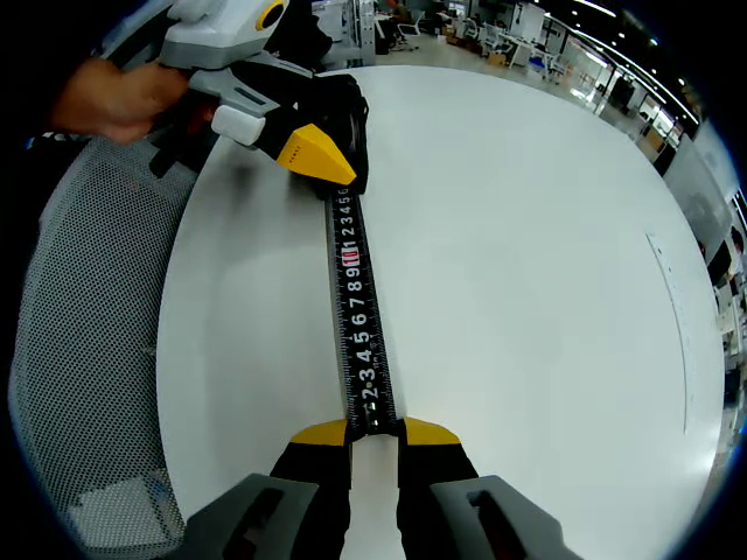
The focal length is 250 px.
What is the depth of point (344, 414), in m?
0.125
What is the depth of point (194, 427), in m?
0.119
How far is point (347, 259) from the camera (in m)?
0.138
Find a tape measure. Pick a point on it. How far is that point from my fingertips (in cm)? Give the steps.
Where the fingertips would meet: pixel (385, 408), depth ~ 12.5 cm
Tape measure: pixel (367, 382), depth ~ 11.2 cm
Ahead = object depth - fingertip depth = 11.2 - 12.5 = -1.3 cm
Right of the fingertips ~ -0.9 cm
Down from the fingertips ~ -2.1 cm
Total distance = sqrt(ahead**2 + right**2 + down**2) = sqrt((-1.3)**2 + (-0.9)**2 + (-2.1)**2) = 2.6 cm
